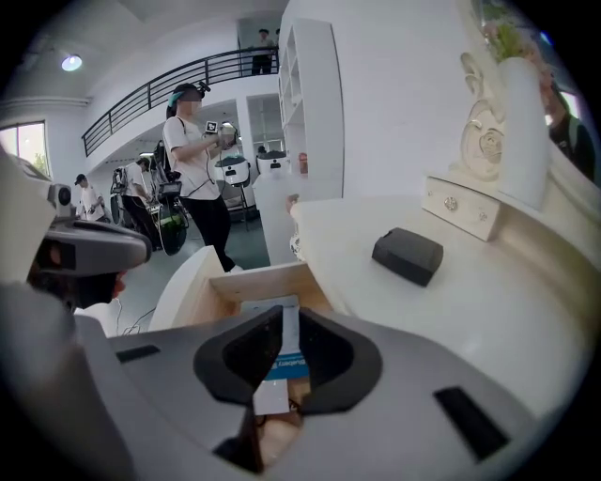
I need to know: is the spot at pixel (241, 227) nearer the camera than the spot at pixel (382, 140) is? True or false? False.
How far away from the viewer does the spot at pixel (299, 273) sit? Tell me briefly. About 247 millimetres.
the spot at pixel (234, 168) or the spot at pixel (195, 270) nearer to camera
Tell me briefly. The spot at pixel (195, 270) is in front.
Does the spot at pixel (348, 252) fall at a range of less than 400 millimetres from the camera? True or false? True.
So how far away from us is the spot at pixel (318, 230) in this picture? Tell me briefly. Around 219 millimetres.
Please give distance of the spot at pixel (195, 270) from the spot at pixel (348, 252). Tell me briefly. Looks like 241 millimetres.
